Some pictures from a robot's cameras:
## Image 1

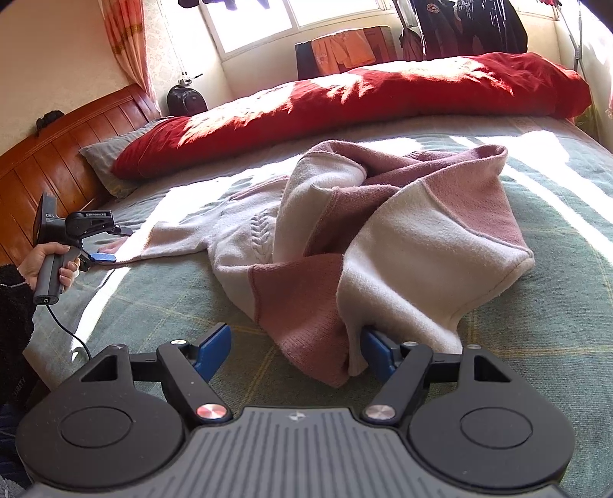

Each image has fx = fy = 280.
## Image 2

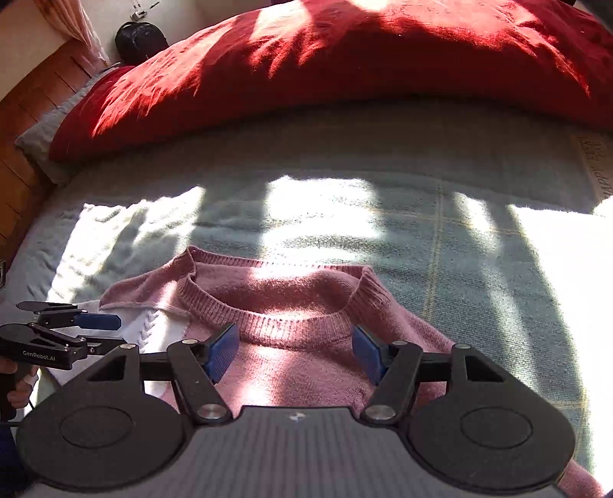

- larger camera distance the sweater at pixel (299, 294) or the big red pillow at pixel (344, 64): the big red pillow
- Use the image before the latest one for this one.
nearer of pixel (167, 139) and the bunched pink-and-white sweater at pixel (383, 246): the bunched pink-and-white sweater at pixel (383, 246)
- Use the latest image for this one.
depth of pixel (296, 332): 9in
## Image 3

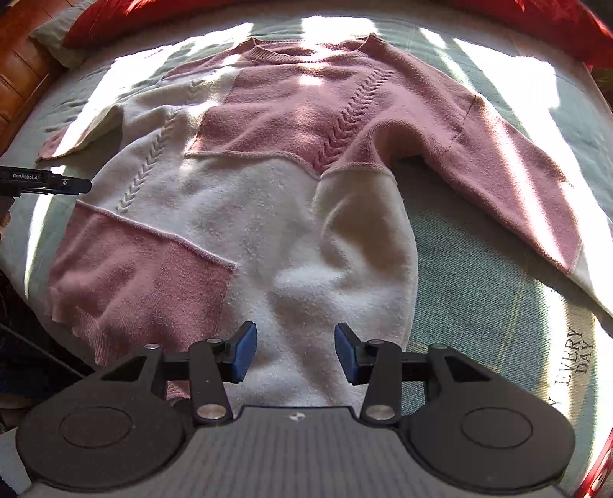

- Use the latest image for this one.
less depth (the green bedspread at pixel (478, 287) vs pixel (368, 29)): the green bedspread at pixel (478, 287)
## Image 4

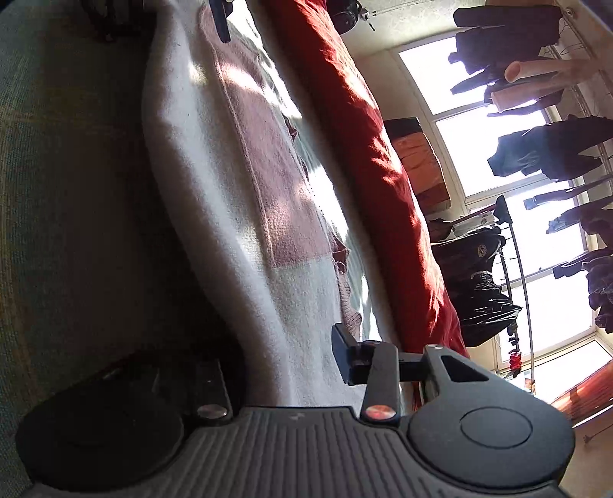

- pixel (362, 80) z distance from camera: 34in
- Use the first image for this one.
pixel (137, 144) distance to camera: 44in
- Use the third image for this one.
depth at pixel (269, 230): 9in
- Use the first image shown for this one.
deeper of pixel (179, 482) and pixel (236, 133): pixel (236, 133)
